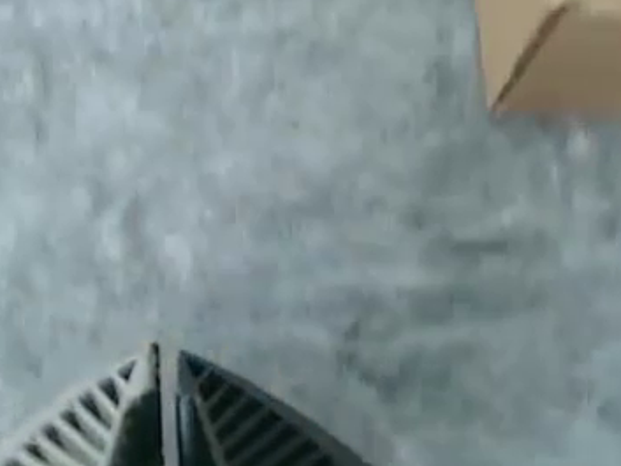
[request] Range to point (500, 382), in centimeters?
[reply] 17.2
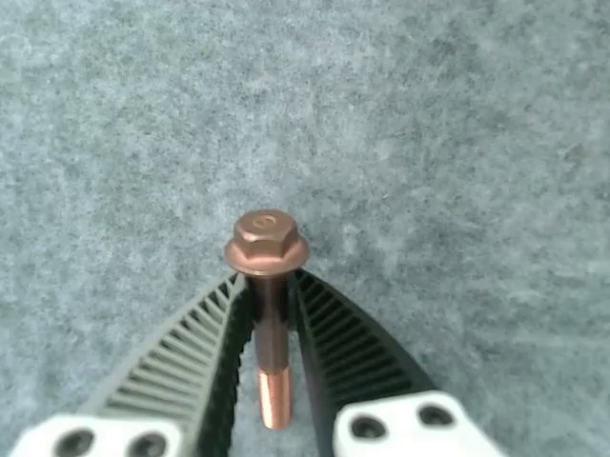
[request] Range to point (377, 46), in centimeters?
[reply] 15.1
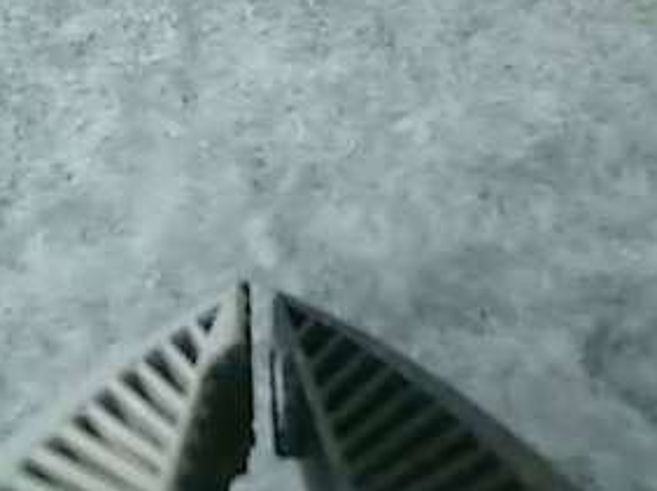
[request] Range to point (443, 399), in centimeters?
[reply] 10.8
